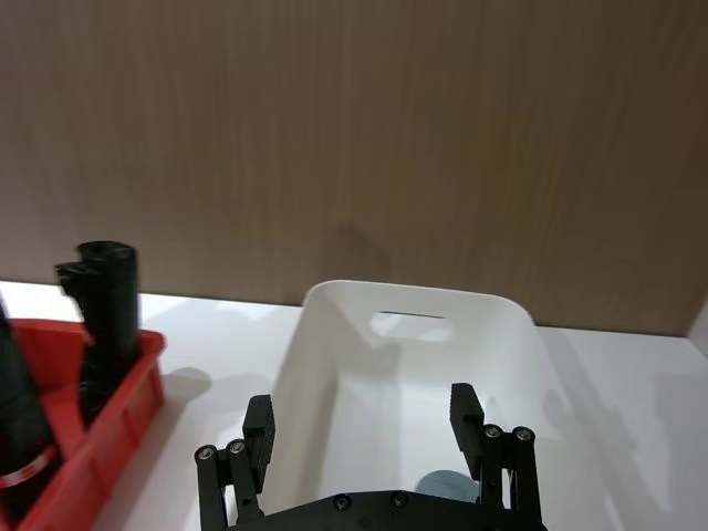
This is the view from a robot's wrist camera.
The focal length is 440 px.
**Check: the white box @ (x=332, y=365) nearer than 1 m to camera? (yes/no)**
yes

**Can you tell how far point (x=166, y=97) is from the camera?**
45.8 cm from the camera.

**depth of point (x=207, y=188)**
Roughly 50.5 cm from the viewpoint.

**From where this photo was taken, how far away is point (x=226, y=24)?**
Roughly 42.0 cm.

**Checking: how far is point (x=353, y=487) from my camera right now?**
It's roughly 35.8 cm from the lens.

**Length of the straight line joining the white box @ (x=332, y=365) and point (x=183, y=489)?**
Somewhere around 17.0 cm.

